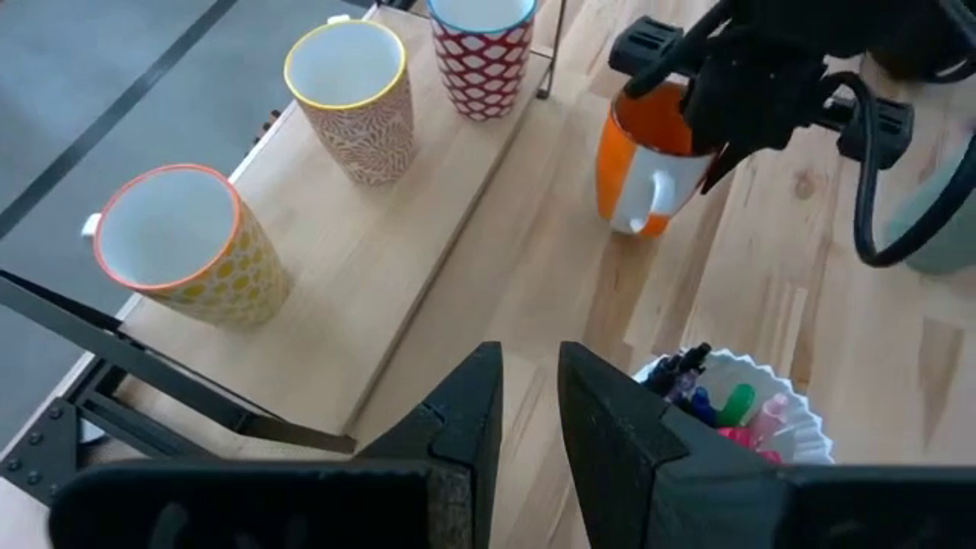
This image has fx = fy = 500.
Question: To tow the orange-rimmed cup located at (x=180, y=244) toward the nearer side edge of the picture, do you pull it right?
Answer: no

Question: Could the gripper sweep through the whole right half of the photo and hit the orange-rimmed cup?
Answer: no

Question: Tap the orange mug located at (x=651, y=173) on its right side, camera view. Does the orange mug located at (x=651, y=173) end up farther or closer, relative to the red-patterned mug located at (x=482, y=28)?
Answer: closer

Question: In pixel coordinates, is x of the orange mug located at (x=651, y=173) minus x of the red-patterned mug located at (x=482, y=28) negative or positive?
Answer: positive

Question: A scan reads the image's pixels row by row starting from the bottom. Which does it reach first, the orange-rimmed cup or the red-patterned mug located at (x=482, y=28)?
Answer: the orange-rimmed cup

